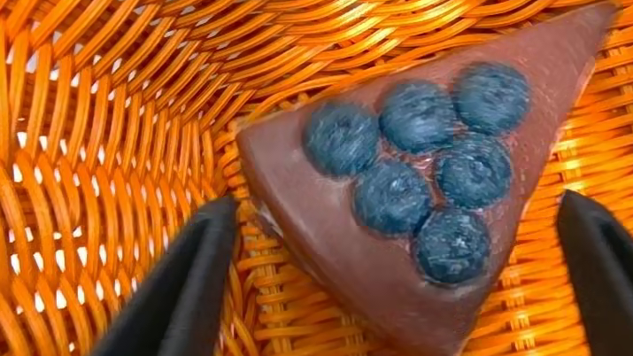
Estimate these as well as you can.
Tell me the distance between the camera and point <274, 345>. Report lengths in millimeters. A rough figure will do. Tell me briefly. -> From the lens, point <274, 345> is about 169 mm away.
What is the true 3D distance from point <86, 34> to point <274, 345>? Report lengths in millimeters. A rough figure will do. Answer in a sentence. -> In the real scene, point <86, 34> and point <274, 345> are separated by 97 mm, point to point.
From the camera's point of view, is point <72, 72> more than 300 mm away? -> no
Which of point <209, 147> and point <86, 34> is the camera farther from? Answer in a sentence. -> Comparing point <86, 34> and point <209, 147>, the more distant object is point <209, 147>.
